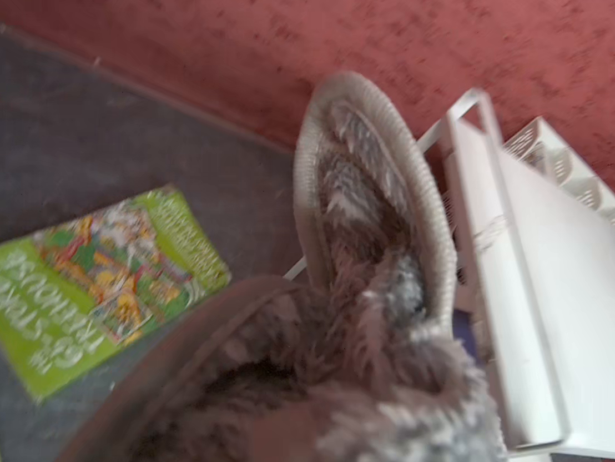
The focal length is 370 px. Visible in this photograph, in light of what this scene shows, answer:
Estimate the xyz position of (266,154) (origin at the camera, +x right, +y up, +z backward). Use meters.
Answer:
(-0.061, 0.119, -0.638)

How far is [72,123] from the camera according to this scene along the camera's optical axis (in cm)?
51.3

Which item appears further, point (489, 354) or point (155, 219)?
point (155, 219)

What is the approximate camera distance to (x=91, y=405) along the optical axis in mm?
391

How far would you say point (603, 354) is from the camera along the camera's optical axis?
20.2 centimetres

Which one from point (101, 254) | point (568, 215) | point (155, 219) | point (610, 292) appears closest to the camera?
point (610, 292)

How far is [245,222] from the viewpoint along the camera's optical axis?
1.826 ft

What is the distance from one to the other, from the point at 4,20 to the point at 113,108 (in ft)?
0.555

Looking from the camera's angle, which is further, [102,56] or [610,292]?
[102,56]

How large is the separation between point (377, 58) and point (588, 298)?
0.434m

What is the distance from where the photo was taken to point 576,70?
1.696 ft

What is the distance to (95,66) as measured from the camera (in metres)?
0.582

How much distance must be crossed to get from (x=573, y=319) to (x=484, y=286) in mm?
78

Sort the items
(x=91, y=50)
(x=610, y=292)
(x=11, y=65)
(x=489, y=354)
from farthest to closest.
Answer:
1. (x=91, y=50)
2. (x=11, y=65)
3. (x=610, y=292)
4. (x=489, y=354)

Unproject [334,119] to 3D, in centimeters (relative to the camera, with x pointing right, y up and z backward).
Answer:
(0.8, 2.7, -9.5)

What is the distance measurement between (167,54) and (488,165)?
501 mm

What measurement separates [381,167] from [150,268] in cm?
39.7

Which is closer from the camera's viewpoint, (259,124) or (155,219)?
(155,219)

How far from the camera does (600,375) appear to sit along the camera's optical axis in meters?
0.189

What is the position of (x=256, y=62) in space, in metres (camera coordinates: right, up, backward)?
(-0.070, 0.234, -0.571)

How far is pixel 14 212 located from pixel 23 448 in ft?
0.694

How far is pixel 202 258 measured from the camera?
0.472 m

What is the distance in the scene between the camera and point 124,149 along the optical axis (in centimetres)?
52.7
